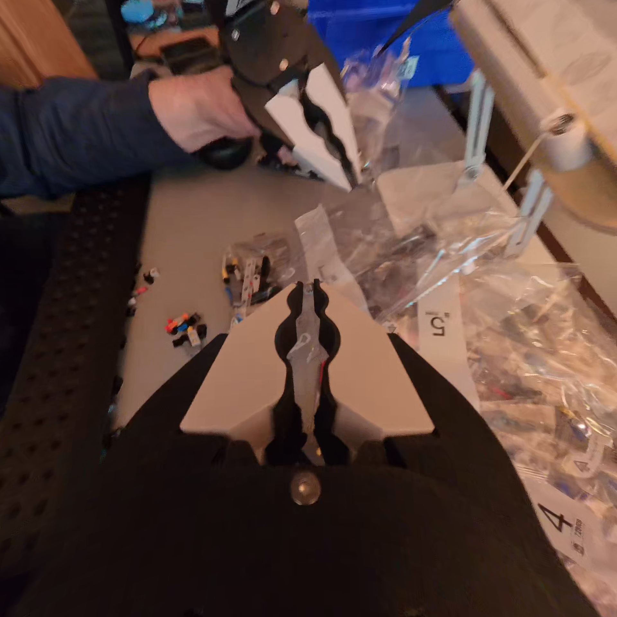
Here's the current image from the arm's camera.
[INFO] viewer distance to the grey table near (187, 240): 343 mm
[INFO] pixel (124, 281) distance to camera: 298 mm
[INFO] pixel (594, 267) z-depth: 308 mm
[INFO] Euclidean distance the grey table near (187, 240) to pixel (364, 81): 359 mm
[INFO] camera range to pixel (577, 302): 290 mm
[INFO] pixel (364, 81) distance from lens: 396 mm
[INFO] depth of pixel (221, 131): 312 mm
